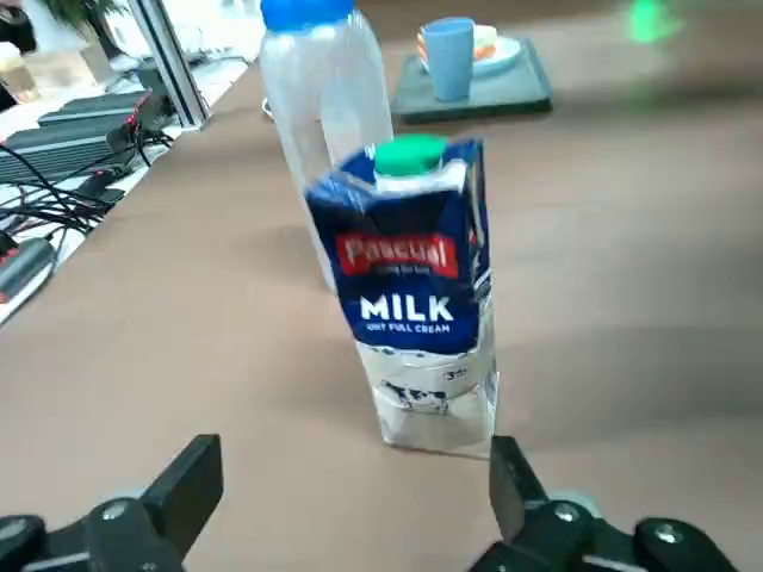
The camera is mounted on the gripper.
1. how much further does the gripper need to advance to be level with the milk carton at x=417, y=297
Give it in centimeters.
7.2 centimeters
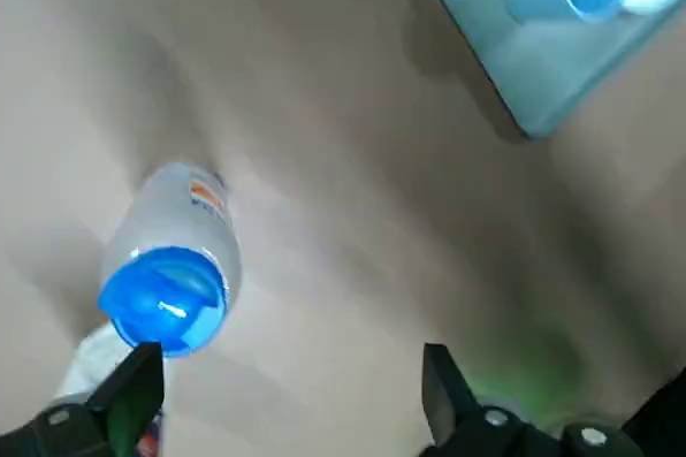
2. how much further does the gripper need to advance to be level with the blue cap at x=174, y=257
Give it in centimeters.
8.7 centimeters
